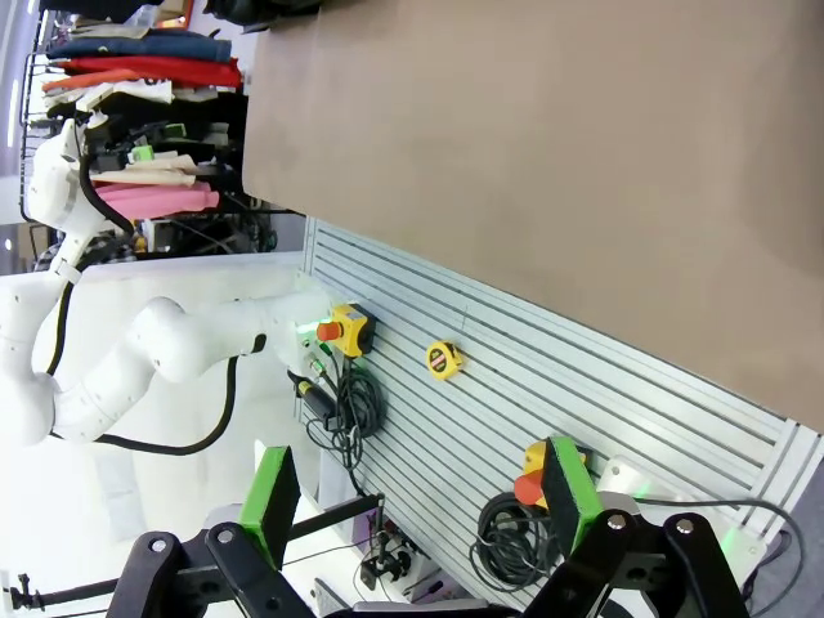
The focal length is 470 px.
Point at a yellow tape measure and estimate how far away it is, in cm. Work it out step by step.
Position in the image: (444, 361)
Opposite edges: (434, 342), (451, 376)
Apparent span = √((451 - 434)² + (376 - 342)²) = 38 px
True span ≈ 6.0 cm
Distance = focal length × true span / apparent span = 470 × 6.0 / 38 = 74.2 cm
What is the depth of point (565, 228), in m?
0.413
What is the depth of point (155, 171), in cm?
158.4
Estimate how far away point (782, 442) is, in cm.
37.0
